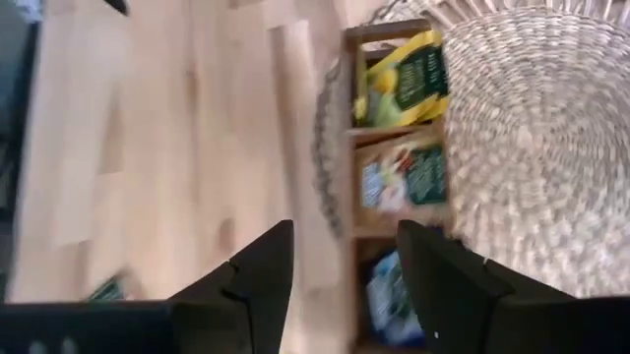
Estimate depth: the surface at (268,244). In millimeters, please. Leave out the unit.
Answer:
83
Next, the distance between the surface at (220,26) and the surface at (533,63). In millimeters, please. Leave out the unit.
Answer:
326
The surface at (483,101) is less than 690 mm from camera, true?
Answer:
yes
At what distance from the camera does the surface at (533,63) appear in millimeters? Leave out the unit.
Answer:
280
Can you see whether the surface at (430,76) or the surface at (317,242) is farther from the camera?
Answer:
surface at (317,242)
